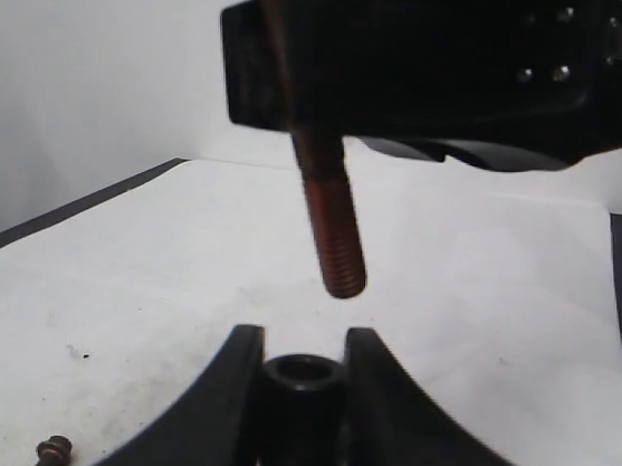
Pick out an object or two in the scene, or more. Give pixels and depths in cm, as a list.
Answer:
- held sleeve (302, 383): 10.2 cm

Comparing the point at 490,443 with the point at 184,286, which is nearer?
the point at 490,443

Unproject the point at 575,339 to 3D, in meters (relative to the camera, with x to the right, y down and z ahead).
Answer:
(0.203, 0.081, 0.434)

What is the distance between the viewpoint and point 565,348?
42.4 centimetres

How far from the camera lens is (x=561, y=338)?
436 millimetres

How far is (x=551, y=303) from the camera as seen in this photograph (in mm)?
482

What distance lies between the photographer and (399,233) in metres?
0.621

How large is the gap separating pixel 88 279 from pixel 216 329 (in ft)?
0.533

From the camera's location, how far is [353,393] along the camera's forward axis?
10.2cm

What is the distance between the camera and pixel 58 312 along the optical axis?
18.87 inches

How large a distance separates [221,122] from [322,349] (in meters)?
0.533

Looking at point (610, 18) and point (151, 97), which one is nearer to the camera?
point (610, 18)

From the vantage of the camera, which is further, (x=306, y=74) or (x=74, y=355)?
(x=74, y=355)

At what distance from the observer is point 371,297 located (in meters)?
0.494

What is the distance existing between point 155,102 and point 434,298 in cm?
61.2

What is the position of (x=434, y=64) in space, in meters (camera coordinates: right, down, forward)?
(0.022, -0.030, 0.097)

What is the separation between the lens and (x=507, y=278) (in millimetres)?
522

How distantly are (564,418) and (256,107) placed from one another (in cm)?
33.8
